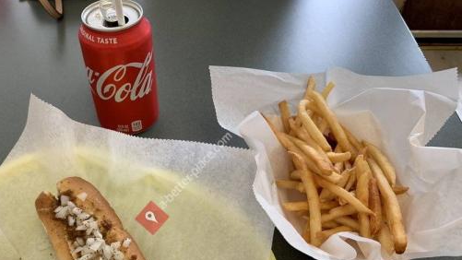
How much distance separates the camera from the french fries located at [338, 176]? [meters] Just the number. 0.553
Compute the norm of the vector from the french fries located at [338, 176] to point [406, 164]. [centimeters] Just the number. 8.0
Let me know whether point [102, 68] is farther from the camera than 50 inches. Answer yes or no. no
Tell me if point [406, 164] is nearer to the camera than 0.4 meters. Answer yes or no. no
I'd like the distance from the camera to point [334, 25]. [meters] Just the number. 0.807
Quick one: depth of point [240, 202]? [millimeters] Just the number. 577
